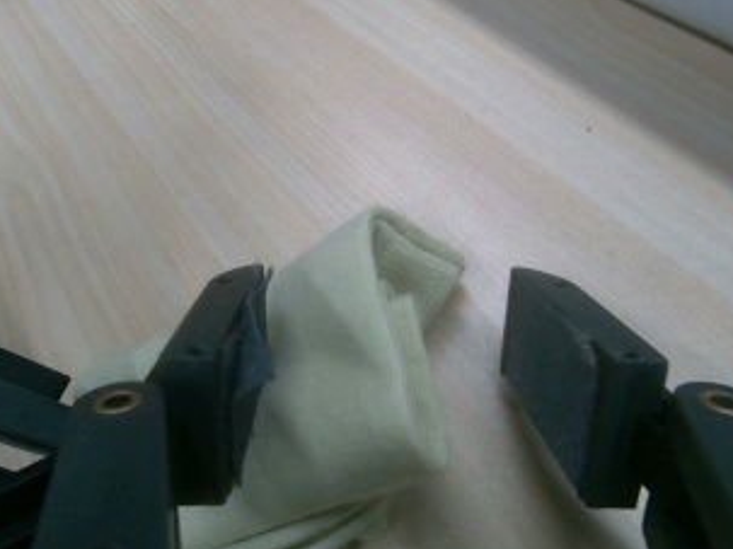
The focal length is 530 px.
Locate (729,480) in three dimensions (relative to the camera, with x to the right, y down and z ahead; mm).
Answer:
(36, 21, 55)

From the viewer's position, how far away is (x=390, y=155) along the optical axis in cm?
15.2

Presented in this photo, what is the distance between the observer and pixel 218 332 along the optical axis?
0.230ft

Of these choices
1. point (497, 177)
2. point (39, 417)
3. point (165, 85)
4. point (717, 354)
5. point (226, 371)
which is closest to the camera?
point (226, 371)

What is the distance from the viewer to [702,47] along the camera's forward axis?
0.473 feet

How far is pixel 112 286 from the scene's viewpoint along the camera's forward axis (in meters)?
0.153

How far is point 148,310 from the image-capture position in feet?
0.482

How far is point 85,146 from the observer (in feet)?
0.595

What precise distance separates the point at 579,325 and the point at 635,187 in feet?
0.235

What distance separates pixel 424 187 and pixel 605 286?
0.052 m

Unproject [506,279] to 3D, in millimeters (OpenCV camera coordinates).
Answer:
(34, 1, 129)

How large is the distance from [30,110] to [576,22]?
0.648 ft

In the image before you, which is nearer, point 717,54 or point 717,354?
point 717,354

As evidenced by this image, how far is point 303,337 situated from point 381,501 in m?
0.041

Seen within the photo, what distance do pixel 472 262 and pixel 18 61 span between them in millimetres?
210

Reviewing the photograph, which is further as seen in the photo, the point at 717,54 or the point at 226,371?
the point at 717,54

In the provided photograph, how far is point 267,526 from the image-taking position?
88mm

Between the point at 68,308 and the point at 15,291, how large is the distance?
2.3 cm

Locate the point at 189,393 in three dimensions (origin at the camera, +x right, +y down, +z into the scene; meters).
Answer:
(-0.022, 0.015, 0.064)

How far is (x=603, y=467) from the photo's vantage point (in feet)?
0.236

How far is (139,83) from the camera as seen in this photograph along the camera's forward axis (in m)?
0.190

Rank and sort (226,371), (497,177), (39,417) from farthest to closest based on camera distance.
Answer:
(497,177) > (39,417) > (226,371)

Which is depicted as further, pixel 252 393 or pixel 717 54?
pixel 717 54
